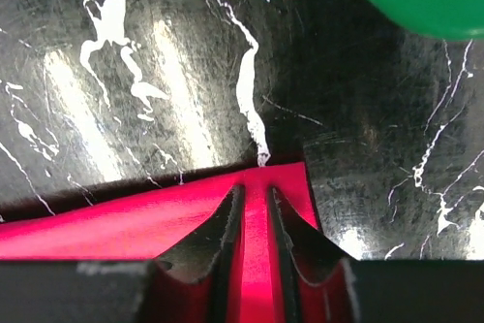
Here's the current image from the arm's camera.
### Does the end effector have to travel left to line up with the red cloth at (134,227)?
yes

